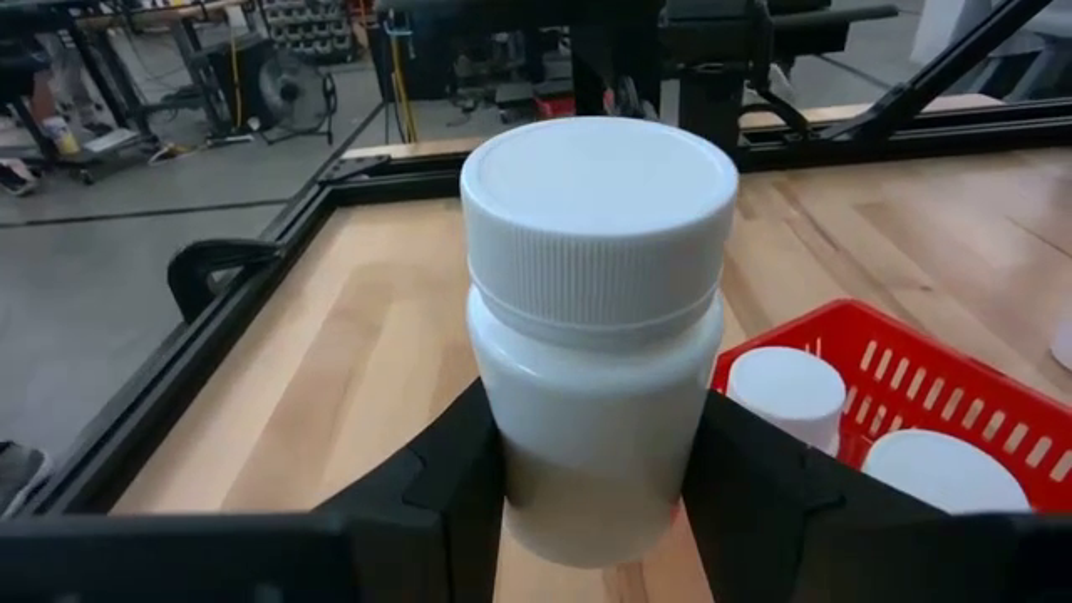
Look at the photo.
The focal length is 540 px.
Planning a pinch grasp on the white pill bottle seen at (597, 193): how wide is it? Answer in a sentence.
Width-wise, the white pill bottle seen at (597, 193) comes in at 33 millimetres.

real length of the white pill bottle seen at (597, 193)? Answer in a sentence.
Judging from the image, the white pill bottle seen at (597, 193) is about 73 millimetres long.

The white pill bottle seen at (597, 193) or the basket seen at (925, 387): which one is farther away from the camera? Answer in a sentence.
Comparing the white pill bottle seen at (597, 193) with the basket seen at (925, 387), the object at greater depth is the basket.

